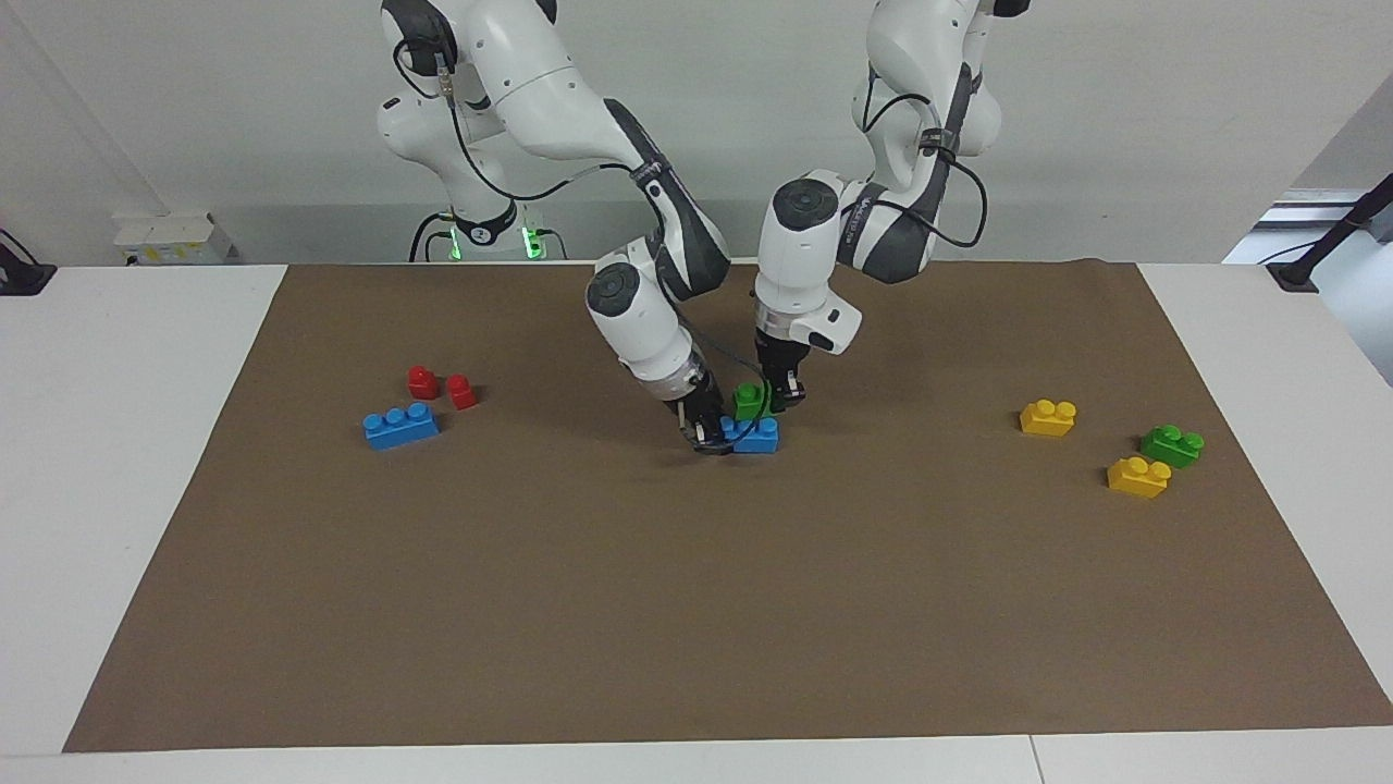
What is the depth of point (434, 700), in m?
0.803
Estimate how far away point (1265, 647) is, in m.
0.861
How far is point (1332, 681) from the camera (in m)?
0.839
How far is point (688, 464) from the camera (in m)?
1.000
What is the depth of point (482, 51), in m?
0.757
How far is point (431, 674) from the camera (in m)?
0.820
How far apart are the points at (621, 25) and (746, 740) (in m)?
1.442
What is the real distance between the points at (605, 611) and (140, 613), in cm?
59.2
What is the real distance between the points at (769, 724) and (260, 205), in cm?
190.8
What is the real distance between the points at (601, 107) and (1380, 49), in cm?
203.0
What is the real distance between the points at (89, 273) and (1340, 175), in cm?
328.7
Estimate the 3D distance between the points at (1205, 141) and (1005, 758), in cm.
185.2
